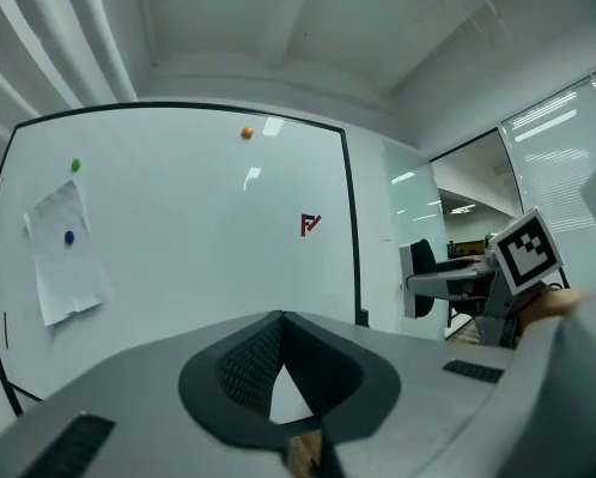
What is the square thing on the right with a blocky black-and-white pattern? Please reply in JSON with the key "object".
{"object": "fiducial marker"}

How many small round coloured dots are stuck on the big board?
There are three small round coloured dots on the board.

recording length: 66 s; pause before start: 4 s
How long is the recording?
The recording is 66 s long.

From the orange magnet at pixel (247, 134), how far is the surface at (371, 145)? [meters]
I get 1.626 m.

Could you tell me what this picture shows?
A wide-angle view over a grey and black gripper shows a whiteboard with a sheet of paper and colourful round magnets on it, and a device bearing a black-and-white marker off to the right.

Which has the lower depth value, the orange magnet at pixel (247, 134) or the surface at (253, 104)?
The orange magnet at pixel (247, 134) is closer to the camera.

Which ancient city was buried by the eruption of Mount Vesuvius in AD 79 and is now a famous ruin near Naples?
Pompeii

